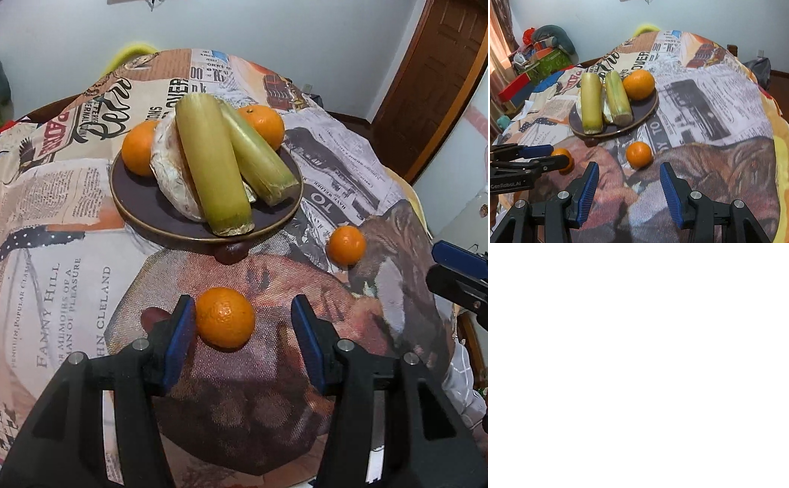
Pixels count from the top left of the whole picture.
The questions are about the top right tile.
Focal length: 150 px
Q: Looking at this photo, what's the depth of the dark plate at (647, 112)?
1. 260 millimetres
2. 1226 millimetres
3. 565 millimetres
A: 1
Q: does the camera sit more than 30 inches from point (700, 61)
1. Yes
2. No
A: 2
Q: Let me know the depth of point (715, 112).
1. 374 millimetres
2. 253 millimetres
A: 2
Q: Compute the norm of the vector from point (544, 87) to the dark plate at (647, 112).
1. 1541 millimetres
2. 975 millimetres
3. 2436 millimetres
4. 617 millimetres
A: 2
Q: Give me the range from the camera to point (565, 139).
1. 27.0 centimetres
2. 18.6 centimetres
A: 1
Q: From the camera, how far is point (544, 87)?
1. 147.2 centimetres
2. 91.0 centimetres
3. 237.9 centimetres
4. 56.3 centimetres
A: 2
